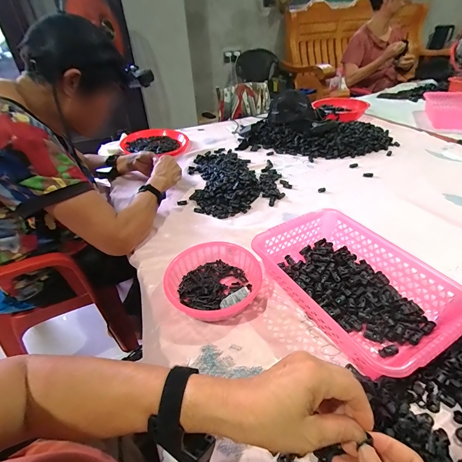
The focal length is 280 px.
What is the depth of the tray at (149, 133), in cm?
110.3
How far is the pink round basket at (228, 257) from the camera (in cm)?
50.8
